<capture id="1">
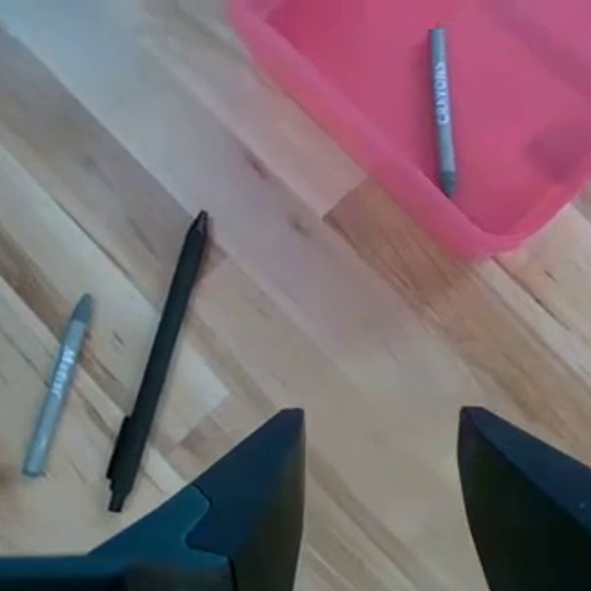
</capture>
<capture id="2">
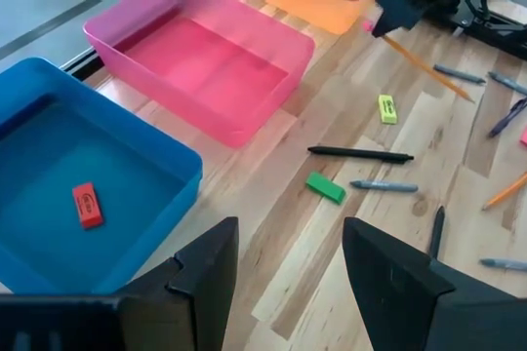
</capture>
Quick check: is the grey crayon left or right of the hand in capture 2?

Right.

